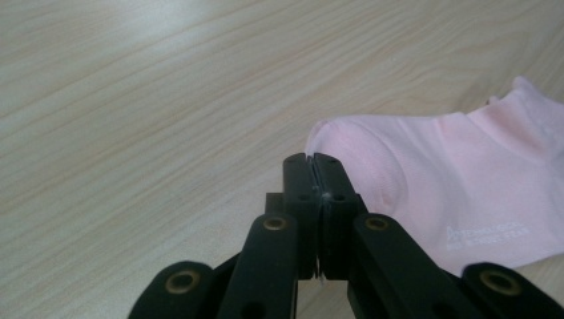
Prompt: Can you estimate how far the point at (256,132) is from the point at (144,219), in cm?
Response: The segment joining the point at (144,219) and the point at (256,132) has a length of 6.8 cm.

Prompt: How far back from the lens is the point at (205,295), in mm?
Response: The distance between the lens and the point at (205,295) is 54 mm.

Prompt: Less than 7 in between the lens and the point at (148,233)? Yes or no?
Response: yes

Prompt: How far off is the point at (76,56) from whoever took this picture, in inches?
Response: The estimated depth of the point at (76,56) from the camera is 6.2 in.

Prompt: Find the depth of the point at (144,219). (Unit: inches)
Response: The point at (144,219) has a depth from the camera of 5.1 in.

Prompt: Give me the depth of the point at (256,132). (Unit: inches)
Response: The point at (256,132) appears at a camera distance of 6.0 in.

